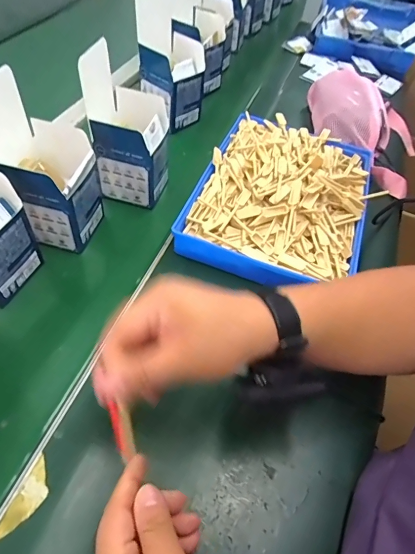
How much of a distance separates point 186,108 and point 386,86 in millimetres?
517

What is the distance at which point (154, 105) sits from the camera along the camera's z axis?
51.0 cm

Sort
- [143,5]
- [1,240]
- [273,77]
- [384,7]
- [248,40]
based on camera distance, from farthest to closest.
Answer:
[384,7], [248,40], [273,77], [143,5], [1,240]

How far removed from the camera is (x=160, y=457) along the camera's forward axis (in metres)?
0.349

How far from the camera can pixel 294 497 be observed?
325 millimetres

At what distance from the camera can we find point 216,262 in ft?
1.554

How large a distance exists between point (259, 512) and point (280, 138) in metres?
0.511

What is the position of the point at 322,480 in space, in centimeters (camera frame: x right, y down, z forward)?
(10.6, 18.7, 33.4)

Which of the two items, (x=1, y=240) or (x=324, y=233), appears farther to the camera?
(x=324, y=233)

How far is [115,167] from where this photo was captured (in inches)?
19.87

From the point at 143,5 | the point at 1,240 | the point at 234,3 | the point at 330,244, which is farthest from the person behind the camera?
the point at 234,3

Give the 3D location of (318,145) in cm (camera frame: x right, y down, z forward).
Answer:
(18.0, -21.2, 60.5)

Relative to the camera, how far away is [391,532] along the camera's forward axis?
254 millimetres

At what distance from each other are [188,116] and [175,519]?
62.8 centimetres

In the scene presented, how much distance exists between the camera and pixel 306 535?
30.5 cm

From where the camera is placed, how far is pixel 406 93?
911mm

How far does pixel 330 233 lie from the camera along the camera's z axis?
1.599 ft

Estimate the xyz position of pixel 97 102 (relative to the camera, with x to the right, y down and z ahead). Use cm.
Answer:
(-15.7, -24.7, 53.1)

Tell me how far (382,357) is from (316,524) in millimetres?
161

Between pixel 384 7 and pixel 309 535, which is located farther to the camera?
pixel 384 7

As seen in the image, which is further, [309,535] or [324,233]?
[324,233]

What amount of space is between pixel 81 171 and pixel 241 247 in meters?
0.213

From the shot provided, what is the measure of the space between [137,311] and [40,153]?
1.019 ft
